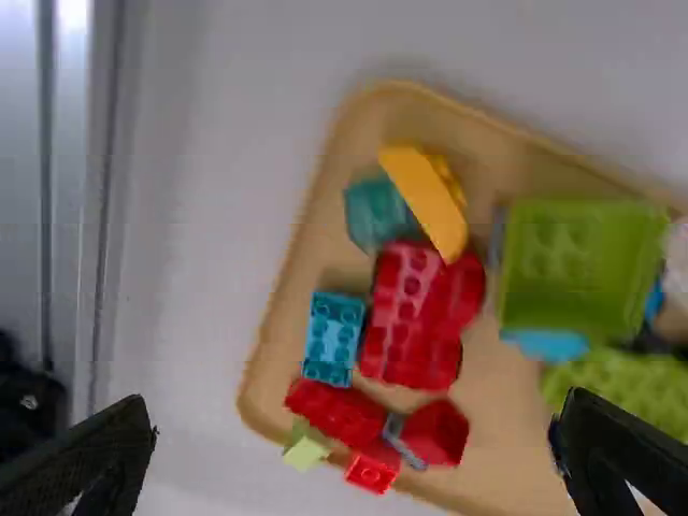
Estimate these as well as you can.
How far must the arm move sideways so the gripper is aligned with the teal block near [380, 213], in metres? right 0.014 metres
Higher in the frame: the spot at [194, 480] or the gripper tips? the gripper tips
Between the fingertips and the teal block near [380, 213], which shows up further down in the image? the fingertips
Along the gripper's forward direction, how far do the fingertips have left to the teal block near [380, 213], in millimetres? 140 millimetres
